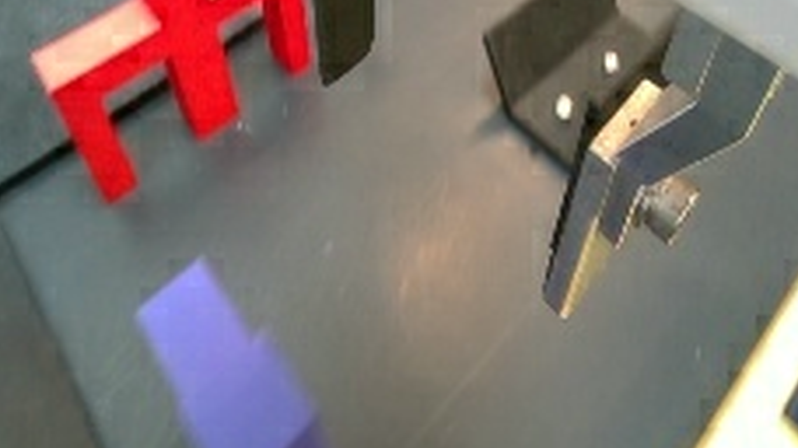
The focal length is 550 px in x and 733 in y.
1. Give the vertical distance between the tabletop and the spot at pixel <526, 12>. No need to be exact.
Approximately 34 mm.
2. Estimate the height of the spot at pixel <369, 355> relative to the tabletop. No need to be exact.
Approximately 0 mm.
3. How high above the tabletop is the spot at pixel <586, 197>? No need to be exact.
Approximately 160 mm.
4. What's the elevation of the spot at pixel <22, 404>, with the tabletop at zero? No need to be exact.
Approximately 28 mm.
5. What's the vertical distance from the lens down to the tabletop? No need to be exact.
Approximately 249 mm.
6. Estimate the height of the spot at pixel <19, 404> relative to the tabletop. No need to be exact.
Approximately 29 mm.
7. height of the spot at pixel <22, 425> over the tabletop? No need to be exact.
Approximately 30 mm.
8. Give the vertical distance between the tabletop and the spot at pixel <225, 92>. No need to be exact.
Approximately 16 mm.
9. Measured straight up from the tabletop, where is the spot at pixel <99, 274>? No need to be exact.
Approximately 0 mm.
